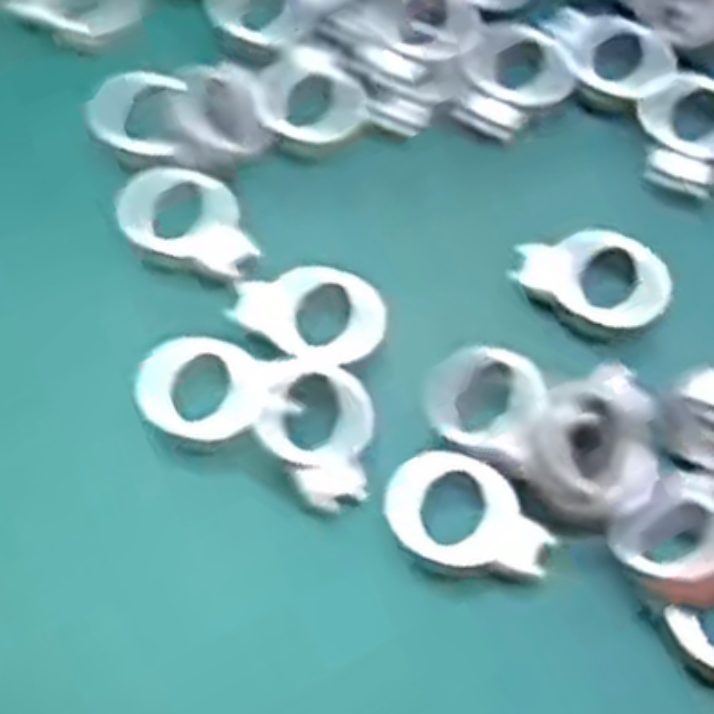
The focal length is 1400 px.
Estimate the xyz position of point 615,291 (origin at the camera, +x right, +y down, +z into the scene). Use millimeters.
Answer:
(64, -16, 351)

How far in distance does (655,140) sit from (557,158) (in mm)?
26

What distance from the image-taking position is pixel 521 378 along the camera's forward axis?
12.99 inches

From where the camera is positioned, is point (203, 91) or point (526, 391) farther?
point (203, 91)

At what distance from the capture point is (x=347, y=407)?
13.15 inches

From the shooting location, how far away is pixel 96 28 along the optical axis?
39.2cm

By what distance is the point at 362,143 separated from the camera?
1.245 ft

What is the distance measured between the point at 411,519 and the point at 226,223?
0.093m

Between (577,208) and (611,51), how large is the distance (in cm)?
5.2

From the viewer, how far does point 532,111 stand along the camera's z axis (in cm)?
37.5

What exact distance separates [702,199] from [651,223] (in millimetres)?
15

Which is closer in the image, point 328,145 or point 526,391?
point 526,391

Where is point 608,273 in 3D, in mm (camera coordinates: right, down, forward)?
(63, -21, 351)

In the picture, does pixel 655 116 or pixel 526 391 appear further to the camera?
pixel 655 116

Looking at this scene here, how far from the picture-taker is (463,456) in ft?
1.079

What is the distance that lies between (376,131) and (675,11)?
92 millimetres

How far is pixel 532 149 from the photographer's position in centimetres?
37.5

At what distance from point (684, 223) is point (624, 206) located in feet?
0.053

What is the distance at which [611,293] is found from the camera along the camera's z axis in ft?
1.150

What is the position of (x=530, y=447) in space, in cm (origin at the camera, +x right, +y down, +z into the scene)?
(3.9, 2.0, 31.9)

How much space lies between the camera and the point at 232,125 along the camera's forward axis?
37.3cm
